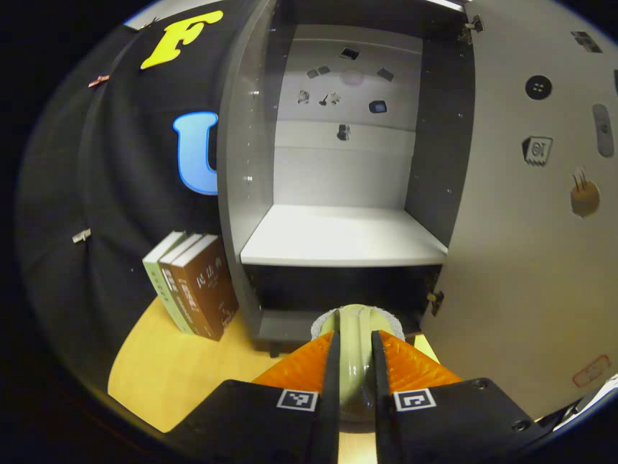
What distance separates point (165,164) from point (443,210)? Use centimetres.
86.0

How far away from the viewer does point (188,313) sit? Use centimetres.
46.0

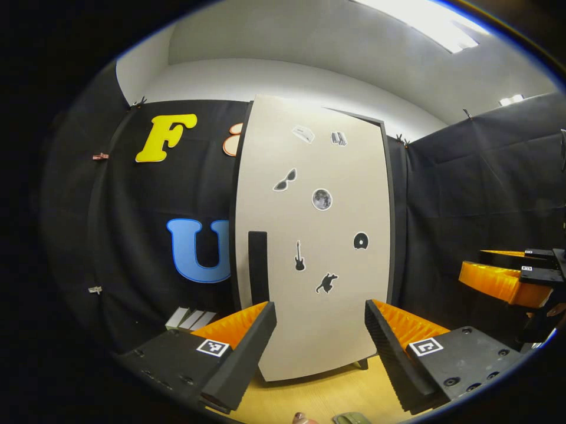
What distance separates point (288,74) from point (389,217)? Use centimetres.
147.4

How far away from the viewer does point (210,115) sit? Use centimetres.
85.2

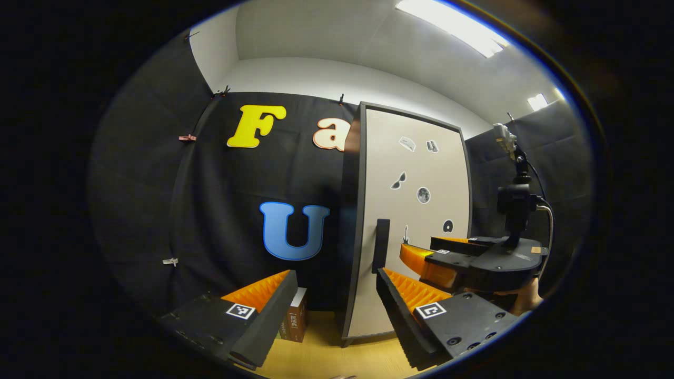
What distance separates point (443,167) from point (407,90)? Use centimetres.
146.6

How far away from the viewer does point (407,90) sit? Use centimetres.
132.6

